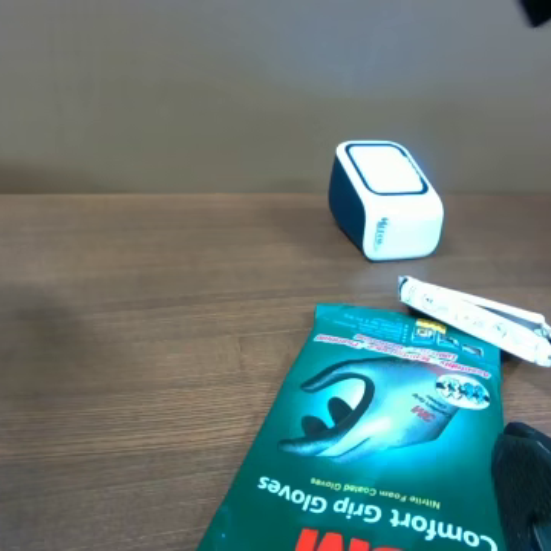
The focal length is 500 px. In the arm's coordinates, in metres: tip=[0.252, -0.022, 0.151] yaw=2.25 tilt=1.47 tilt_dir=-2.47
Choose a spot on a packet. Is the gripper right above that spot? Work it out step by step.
Packet: pixel (365, 479)
Spot straight below the gripper: below the image
Gap right in the image: about 0.074 m
Gap up in the image: about 0.098 m
Image right, in the arm's axes = (cos(yaw), sin(yaw)) = (cos(2.25), sin(2.25)) = (-0.628, 0.778)
Image up, in the arm's axes = (-sin(yaw), cos(yaw)) = (-0.778, -0.628)
Move = gap right * image right + gap up * image up = 0.074 * (-0.628, 0.778) + 0.098 * (-0.778, -0.628) = (-0.123, -0.004) m
New position = tip + move = (0.252, -0.022) + (-0.123, -0.004) = (0.129, -0.026) m
Distance to move = sqrt((-0.123)^2 + (-0.004)^2) = 0.123 m
Lined up (within 0.02 m)? 0.123 >= 0.02, so no
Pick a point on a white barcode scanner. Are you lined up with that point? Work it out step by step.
White barcode scanner: pixel (384, 201)
Spot straight below the gripper: below the image
Gap right in the image: about 0.144 m
Gap up in the image: about 0.382 m
Image right, in the arm's axes = (cos(yaw), sin(yaw)) = (cos(2.25), sin(2.25)) = (-0.628, 0.778)
Image up, in the arm's axes = (-sin(yaw), cos(yaw)) = (-0.778, -0.628)
Move = gap right * image right + gap up * image up = 0.144 * (-0.628, 0.778) + 0.382 * (-0.778, -0.628) = (-0.388, -0.128) m
New position = tip + move = (0.252, -0.022) + (-0.388, -0.128) = (-0.136, -0.150) m
Distance to move = sqrt((-0.388)^2 + (-0.128)^2) = 0.409 m
Lined up (within 0.02 m)? 0.409 >= 0.02, so no
